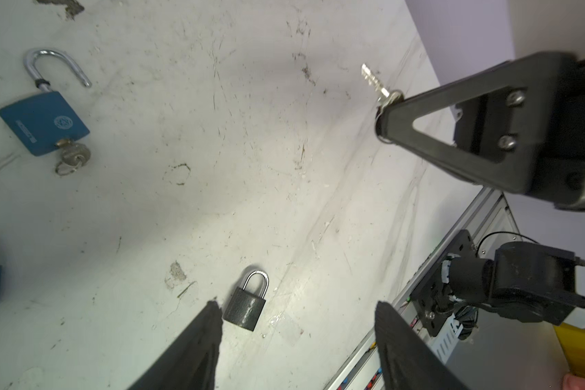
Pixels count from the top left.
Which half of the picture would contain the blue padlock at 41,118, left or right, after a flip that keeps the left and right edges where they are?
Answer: left
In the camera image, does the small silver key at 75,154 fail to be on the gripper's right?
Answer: yes
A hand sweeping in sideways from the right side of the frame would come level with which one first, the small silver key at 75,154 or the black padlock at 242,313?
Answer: the black padlock
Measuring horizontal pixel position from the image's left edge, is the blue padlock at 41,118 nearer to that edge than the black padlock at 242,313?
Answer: yes
